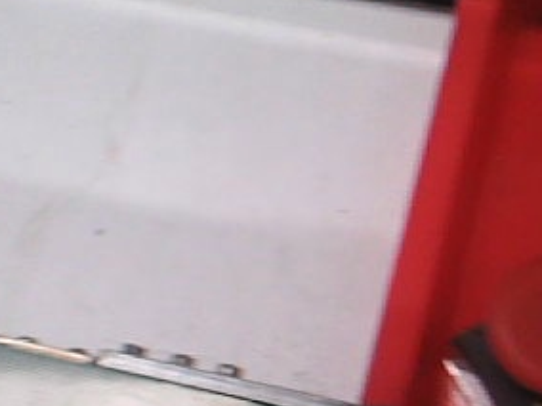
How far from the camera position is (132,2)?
0.381 metres

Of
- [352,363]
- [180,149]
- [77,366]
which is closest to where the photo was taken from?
[77,366]

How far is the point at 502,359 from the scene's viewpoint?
0.805ft

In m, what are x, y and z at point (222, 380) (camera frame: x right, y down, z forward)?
(-0.013, 0.048, 0.250)

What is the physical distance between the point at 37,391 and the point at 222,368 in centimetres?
8.4

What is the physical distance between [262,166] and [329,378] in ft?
0.273

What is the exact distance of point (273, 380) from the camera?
0.319 m

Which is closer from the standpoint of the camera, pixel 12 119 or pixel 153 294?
pixel 153 294

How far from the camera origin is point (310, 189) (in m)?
0.347

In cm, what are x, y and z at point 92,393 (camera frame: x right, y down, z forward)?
(-4.8, 5.1, 25.0)

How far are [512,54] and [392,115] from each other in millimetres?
50

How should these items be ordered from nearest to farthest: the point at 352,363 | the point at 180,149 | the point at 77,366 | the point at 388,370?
the point at 77,366
the point at 388,370
the point at 352,363
the point at 180,149

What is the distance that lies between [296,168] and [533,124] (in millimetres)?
87

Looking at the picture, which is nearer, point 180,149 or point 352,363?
point 352,363

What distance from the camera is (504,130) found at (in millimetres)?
351

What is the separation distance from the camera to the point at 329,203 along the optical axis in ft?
1.131

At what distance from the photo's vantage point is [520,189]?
0.341 metres

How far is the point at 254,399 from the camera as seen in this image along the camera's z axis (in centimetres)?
24.7

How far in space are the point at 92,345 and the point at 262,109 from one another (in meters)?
0.110

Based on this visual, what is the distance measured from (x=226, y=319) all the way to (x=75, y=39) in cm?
13.3

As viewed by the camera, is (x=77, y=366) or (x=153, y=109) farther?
(x=153, y=109)

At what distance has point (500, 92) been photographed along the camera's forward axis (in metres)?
0.354

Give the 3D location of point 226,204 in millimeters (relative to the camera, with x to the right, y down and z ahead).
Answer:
(-17, 1, 346)
